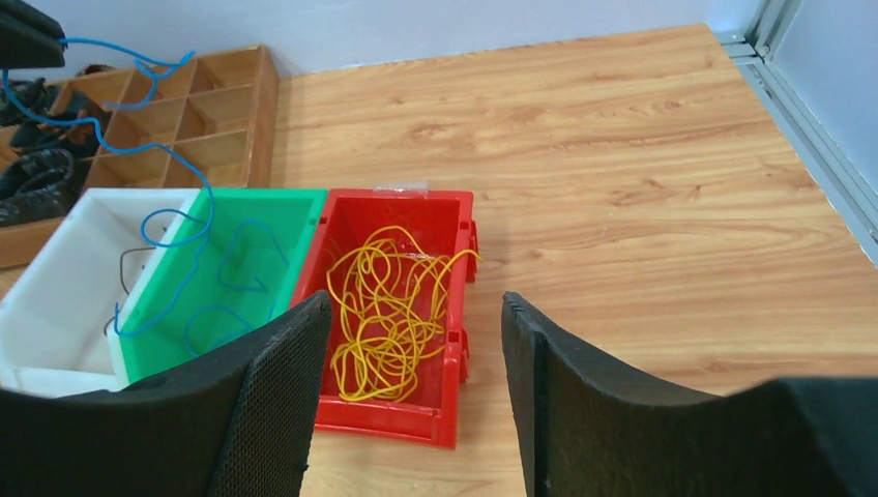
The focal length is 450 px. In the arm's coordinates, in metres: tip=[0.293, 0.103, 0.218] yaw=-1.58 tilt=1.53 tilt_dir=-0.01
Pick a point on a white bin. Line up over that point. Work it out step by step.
White bin: at (59, 356)
Spot straight below the gripper: (468, 452)
Error right in the picture ~ -0.350 m
Error up in the picture ~ 0.082 m
Picture right, in the arm's axes = (cos(yaw), sin(yaw)) = (cos(-1.58), sin(-1.58)) = (-0.009, -1.000)
Picture up, in the arm's axes = (-sin(yaw), cos(yaw)) = (1.000, -0.009)
Move = error right * picture right + error up * picture up = -0.350 * (-0.009, -1.000) + 0.082 * (1.000, -0.009) = (0.085, 0.349) m
Goal = tip + move = (0.293, 0.103) + (0.085, 0.349) = (0.378, 0.452) m
Distance to move = sqrt(0.085**2 + 0.349**2) = 0.359 m
Lined up before the move (within 0.02 m)? 0.359 >= 0.02, so no
